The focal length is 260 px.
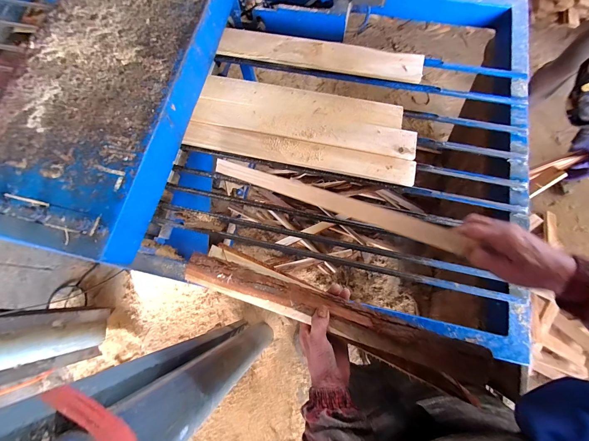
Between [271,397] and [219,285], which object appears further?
[271,397]

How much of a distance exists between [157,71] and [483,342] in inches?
29.99

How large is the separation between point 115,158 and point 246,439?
1.328m

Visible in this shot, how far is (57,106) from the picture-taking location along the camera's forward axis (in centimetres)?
45.3

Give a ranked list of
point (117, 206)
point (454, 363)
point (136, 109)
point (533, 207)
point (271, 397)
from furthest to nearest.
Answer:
point (533, 207), point (271, 397), point (136, 109), point (117, 206), point (454, 363)

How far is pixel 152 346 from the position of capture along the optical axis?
4.109 ft

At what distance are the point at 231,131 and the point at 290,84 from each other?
1.303 metres

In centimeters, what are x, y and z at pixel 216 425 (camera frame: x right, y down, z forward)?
(-35.4, 93.8, 117.6)

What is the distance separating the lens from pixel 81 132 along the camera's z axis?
44.0 centimetres

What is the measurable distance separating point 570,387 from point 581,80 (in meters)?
1.238

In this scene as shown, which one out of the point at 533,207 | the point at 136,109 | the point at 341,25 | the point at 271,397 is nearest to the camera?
the point at 136,109

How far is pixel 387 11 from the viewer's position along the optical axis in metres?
0.817

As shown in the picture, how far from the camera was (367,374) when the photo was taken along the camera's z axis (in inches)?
27.85

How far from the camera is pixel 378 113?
566 millimetres

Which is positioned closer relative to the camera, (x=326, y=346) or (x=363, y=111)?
(x=326, y=346)

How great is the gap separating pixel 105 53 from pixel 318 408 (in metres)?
0.707

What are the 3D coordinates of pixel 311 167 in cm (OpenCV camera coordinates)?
(3.7, -11.2, 54.8)

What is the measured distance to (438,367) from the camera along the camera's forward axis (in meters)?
0.369

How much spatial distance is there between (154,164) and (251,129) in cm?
21.6

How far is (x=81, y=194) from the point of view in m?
0.413

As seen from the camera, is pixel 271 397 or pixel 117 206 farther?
pixel 271 397

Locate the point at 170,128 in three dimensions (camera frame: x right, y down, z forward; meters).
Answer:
(-0.228, -0.169, 0.475)

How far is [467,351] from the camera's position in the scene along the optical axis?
14.07 inches
